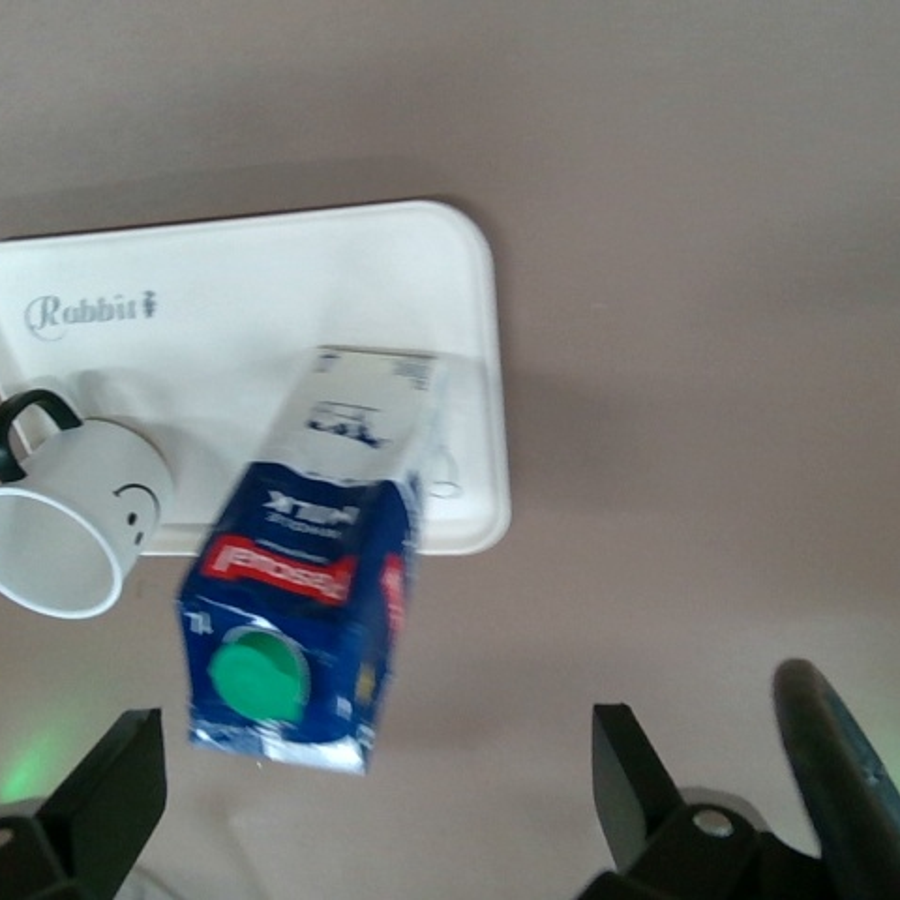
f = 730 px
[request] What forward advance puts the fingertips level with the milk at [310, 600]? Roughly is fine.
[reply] 4 inches
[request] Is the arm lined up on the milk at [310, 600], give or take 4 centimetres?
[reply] yes
